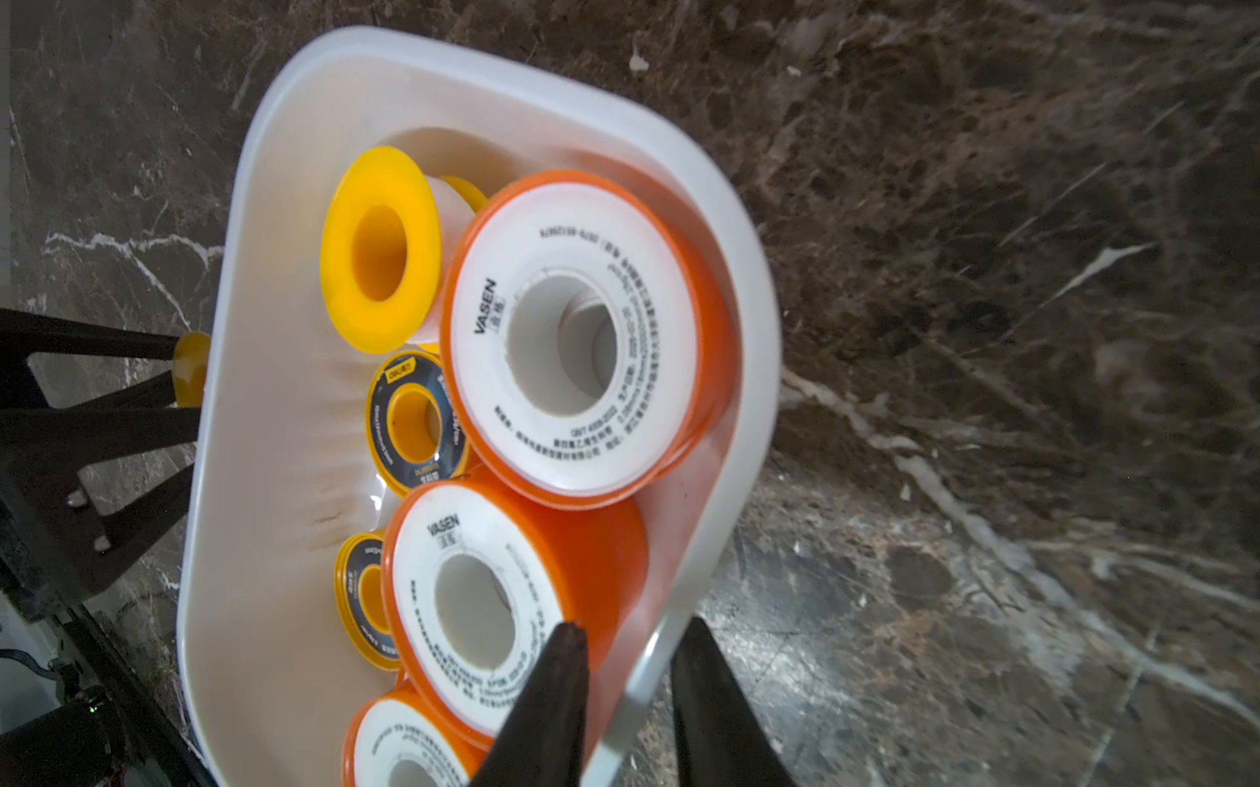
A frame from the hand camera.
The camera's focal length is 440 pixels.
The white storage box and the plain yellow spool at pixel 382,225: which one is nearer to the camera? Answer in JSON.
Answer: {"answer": "plain yellow spool"}
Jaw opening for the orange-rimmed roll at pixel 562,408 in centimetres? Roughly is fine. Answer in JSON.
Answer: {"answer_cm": 7}
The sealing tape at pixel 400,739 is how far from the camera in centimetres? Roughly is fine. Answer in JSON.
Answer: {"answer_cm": 14}
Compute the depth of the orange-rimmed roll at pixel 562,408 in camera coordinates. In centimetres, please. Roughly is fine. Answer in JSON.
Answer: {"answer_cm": 11}
